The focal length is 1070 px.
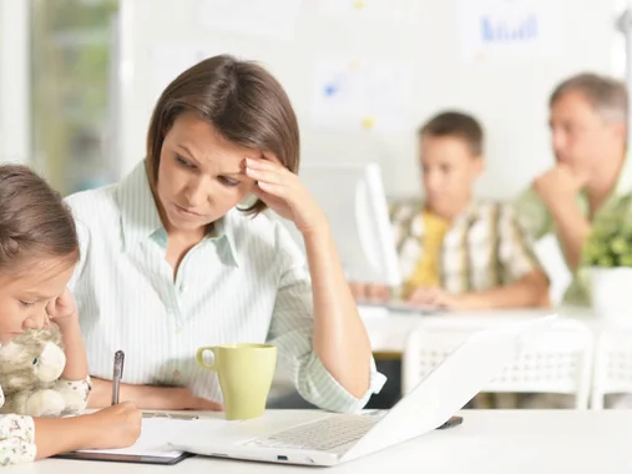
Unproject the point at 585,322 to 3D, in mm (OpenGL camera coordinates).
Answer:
(702, -222, -2787)

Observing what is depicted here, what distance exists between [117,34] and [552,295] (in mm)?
1779

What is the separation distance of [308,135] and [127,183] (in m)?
2.06

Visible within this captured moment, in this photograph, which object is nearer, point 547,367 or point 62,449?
point 62,449

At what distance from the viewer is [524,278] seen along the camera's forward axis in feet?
10.6

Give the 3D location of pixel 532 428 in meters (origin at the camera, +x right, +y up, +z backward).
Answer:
(0.27, -0.24, -1.35)

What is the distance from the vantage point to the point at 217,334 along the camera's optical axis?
62.9 inches

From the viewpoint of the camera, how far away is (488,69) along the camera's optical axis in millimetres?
3569

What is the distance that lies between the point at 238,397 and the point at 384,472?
1.09 feet

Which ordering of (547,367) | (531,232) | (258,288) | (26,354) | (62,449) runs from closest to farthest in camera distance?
1. (62,449)
2. (26,354)
3. (258,288)
4. (547,367)
5. (531,232)

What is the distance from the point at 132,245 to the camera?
1.59m

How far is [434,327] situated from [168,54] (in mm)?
1669

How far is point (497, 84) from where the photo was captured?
11.7 feet

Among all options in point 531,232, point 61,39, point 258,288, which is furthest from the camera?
point 61,39

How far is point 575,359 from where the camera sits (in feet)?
8.37

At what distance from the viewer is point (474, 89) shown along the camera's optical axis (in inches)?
141

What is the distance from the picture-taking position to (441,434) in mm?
1308

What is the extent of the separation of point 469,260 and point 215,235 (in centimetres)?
177

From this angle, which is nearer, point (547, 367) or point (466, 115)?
point (547, 367)

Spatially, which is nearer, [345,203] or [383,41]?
[345,203]

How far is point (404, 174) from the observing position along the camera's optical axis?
3580 mm

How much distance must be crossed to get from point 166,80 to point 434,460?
8.93ft

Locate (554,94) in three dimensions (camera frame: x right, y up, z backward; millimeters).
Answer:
(782, 469, -3513)
